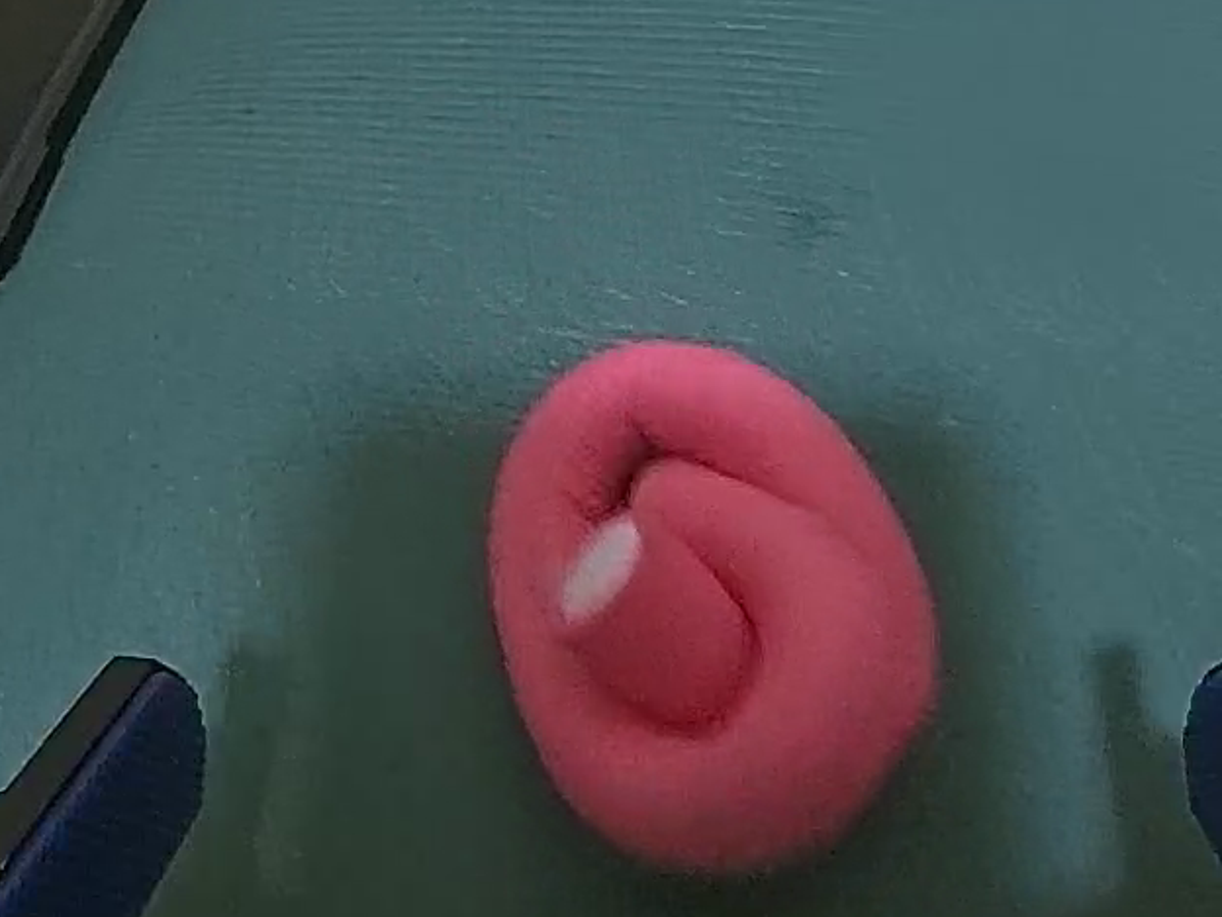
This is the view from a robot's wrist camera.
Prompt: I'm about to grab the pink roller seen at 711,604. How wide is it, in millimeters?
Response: 44

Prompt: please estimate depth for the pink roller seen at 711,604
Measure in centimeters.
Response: 11.1

